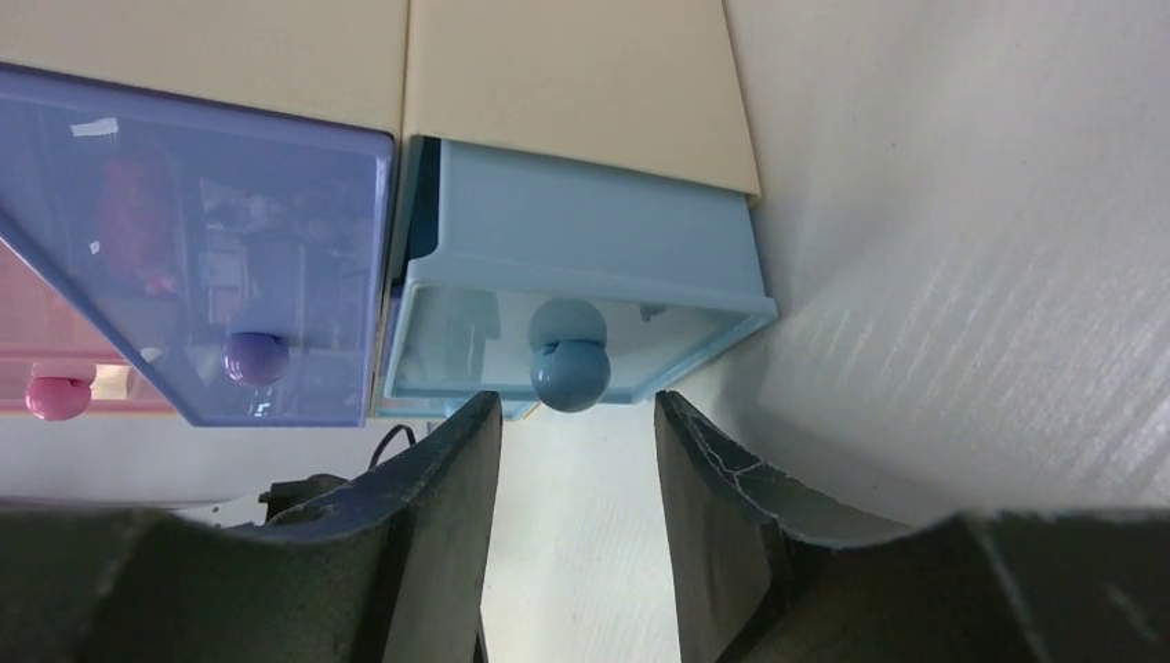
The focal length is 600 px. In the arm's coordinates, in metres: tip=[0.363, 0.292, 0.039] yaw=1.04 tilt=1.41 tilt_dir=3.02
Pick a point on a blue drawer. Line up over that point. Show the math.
Blue drawer: pixel (192, 214)
Going straight down, the gripper lands at: (575, 400)
Error right in the image ≈ 0.005 m, after correcting for the viewing angle (in raw pixels, the point is left of the landing spot)
Error up in the image ≈ 0.033 m
Image right, in the arm's axes = (cos(yaw), sin(yaw)) = (cos(1.04), sin(1.04)) = (0.506, 0.862)
Image up, in the arm's axes = (-sin(yaw), cos(yaw)) = (-0.862, 0.506)
Move = error right · image right + error up · image up = 0.005 · (0.506, 0.862) + 0.033 · (-0.862, 0.506) = (-0.026, 0.021) m
New position = tip + move = (0.363, 0.292) + (-0.026, 0.021) = (0.337, 0.313) m
Distance to move = √((-0.026)² + 0.021²) = 0.033 m
Lined up to begin with (within 0.02 m)? 0.033 ≥ 0.02, so no
